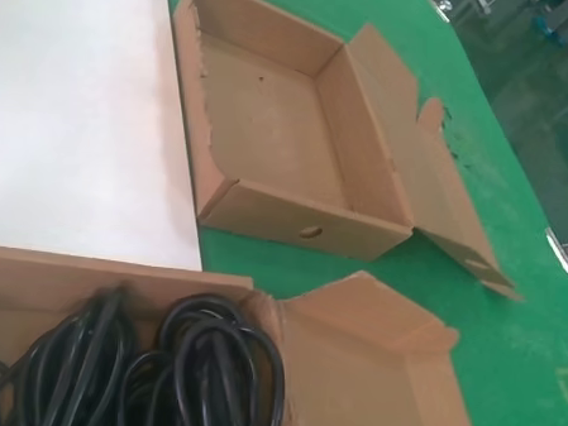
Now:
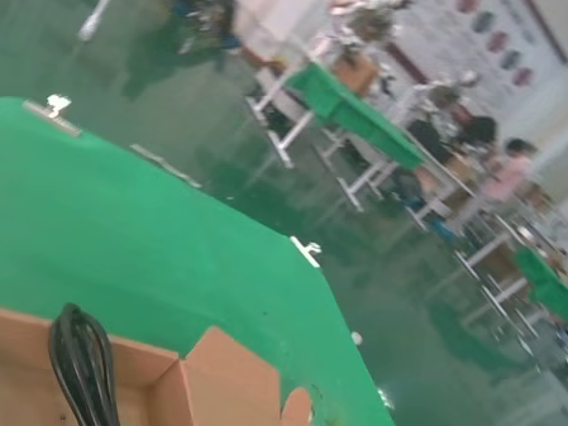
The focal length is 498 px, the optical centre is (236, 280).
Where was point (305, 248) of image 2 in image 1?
[437, 5]
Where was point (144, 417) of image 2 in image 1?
[316, 94]
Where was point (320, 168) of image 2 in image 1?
out of view
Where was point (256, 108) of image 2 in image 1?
out of view
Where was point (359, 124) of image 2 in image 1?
out of view
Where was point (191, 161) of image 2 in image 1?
out of view
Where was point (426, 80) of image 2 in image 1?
out of view
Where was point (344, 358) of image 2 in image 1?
[472, 97]
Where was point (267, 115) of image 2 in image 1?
out of view
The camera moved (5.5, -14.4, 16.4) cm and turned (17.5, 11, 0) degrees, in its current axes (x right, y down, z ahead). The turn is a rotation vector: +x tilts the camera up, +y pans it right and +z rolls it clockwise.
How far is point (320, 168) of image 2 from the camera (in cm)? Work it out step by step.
In image 1: out of view, so can't triangulate
Depth by eye ≈ 434.0 cm
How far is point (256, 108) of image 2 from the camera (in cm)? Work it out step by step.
In image 1: out of view, so can't triangulate
Depth by eye ≈ 434.4 cm
